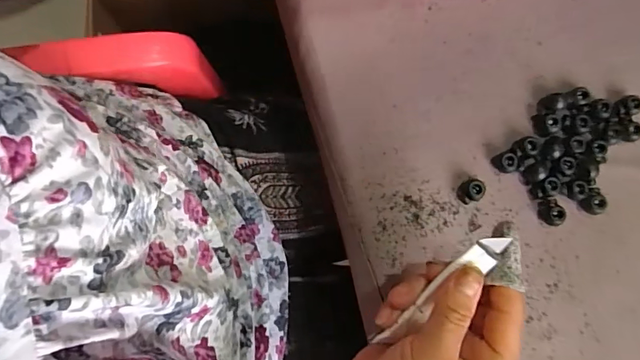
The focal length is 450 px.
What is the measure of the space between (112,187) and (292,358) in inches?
10.34

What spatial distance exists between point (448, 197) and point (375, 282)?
81mm

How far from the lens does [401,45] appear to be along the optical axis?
1.144 feet

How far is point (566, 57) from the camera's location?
1.152 feet

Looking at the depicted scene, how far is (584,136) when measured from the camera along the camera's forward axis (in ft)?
1.088

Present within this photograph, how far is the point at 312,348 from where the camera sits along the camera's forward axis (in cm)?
41.5

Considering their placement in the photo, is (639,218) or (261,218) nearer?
(639,218)

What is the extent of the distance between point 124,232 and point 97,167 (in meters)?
0.040

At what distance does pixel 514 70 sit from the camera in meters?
0.349

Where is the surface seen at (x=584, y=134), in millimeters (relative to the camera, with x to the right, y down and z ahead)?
(194, -33, 332)

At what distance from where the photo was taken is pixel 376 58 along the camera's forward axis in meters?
0.345

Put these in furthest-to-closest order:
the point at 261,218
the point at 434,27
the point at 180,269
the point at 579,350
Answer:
1. the point at 261,218
2. the point at 434,27
3. the point at 579,350
4. the point at 180,269

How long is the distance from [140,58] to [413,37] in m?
0.224

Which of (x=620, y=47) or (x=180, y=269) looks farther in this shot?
(x=620, y=47)

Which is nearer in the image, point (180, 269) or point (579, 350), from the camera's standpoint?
point (180, 269)

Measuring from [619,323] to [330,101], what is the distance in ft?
0.849

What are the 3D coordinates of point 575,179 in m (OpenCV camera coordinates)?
(0.184, -0.001, 0.326)

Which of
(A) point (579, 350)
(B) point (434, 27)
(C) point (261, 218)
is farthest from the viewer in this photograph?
(C) point (261, 218)

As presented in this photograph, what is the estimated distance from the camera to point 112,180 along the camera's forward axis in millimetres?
209

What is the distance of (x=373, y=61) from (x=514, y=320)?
0.670 feet

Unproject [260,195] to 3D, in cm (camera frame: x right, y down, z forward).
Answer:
(-5.4, 1.4, 41.3)

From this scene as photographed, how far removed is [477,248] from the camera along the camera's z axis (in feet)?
0.820

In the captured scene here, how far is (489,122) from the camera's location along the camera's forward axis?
0.339 metres
